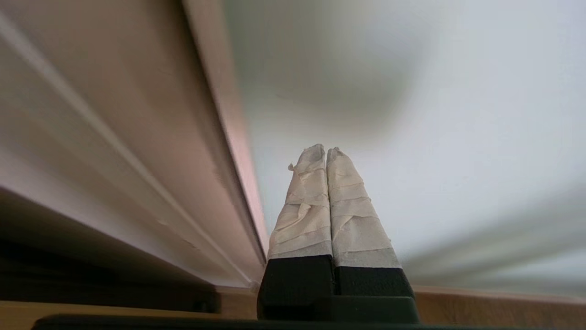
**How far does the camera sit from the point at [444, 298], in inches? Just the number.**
34.5

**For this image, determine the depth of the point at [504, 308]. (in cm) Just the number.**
87.4

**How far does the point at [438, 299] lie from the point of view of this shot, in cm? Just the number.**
87.4

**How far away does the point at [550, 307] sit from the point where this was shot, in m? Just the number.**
0.887

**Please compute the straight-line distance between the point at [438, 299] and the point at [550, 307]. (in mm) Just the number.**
335

